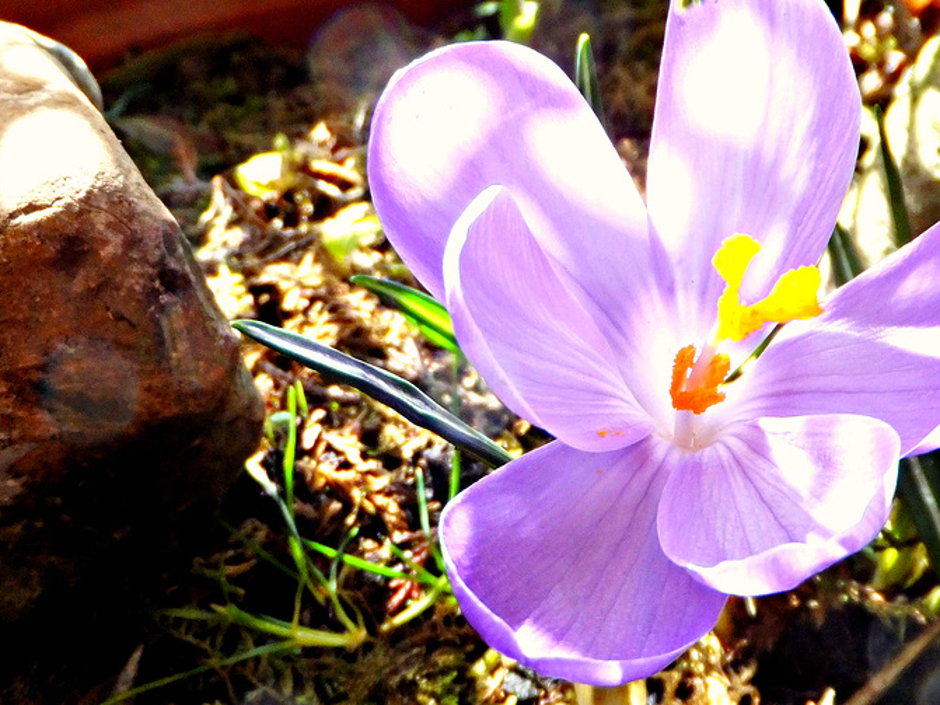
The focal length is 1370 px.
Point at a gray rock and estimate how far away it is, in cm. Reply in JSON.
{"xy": [79, 348], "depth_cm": 15.7}
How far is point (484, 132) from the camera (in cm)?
13.8
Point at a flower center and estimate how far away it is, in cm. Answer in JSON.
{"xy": [738, 321], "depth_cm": 14.0}
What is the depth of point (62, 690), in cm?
17.2
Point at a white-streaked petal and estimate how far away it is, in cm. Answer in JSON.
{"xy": [750, 126], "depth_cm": 14.4}
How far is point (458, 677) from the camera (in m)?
0.18
